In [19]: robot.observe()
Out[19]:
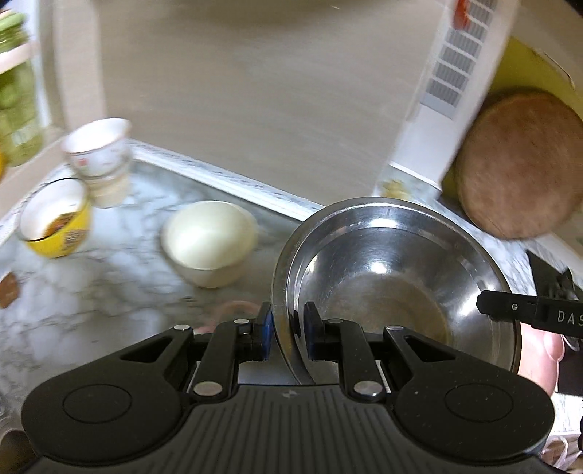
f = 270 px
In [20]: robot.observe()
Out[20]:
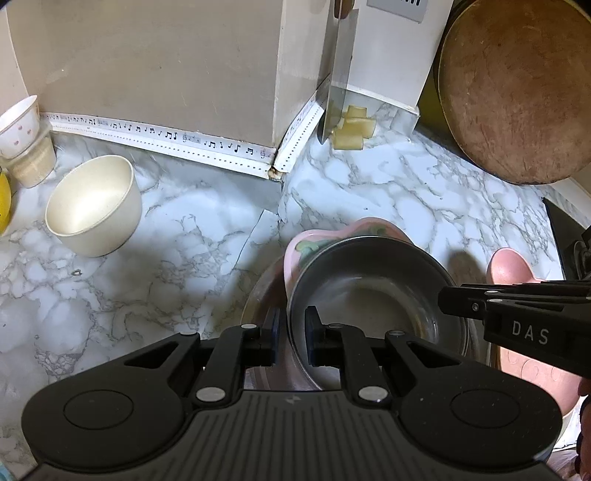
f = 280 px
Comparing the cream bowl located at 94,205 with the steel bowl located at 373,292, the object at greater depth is the cream bowl.
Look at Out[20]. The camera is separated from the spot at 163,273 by ten inches.
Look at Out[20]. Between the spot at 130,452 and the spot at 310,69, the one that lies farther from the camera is the spot at 310,69.
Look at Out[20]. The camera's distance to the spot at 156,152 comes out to ten inches.
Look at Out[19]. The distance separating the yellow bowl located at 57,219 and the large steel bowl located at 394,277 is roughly nineteen inches.
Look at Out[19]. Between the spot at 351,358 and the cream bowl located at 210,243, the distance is thirteen inches.
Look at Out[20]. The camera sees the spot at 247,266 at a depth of ten inches.
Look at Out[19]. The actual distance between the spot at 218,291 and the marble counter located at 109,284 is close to six inches.
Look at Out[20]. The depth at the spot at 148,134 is eleven inches.
